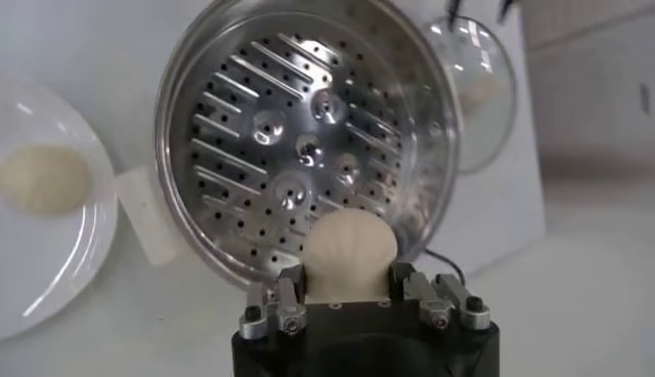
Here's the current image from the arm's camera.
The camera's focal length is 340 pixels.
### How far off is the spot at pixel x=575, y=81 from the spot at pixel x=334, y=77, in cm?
Looks like 83.0 centimeters.

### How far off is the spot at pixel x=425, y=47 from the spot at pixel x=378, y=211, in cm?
Looks like 19.0 centimeters.

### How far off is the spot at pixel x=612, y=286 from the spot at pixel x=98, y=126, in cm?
Looks like 80.0 centimeters.

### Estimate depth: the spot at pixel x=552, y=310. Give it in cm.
Maybe 52.6 centimeters.

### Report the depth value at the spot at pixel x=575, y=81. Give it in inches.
I'd estimate 34.6 inches.

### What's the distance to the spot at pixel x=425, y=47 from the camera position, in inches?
13.5 inches.

